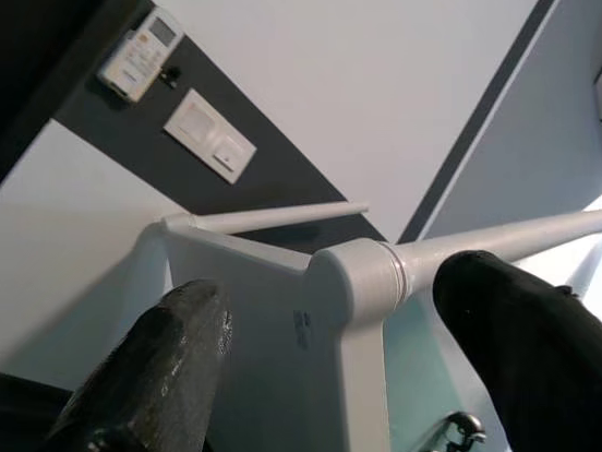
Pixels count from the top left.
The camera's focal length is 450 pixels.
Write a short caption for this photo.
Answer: Gripper near a white rail
How far does the spot at (x=203, y=182) lie from the point of view of this shot?
Answer: 70.6 centimeters.
Which has more distance from the camera: the remote control seen at (x=140, y=51) or the spot at (x=213, y=71)?
Answer: The spot at (x=213, y=71).
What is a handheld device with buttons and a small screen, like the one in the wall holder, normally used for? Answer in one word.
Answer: Controlling
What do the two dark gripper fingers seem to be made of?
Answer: They seem to be made of black rubber or plastic.
Guess how far the point seen at (x=209, y=134) is from the lens.
Answer: 68.1 centimeters.
